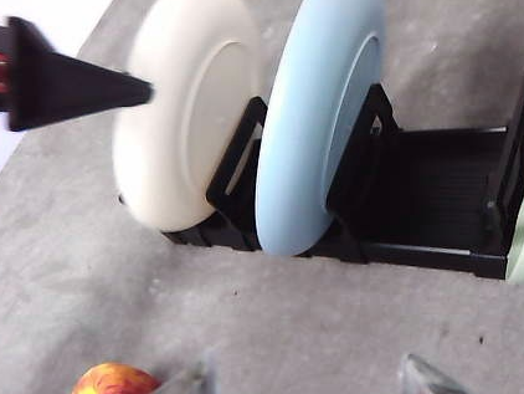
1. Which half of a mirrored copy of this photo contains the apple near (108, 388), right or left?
Right.
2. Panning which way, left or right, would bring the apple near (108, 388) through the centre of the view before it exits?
Left.
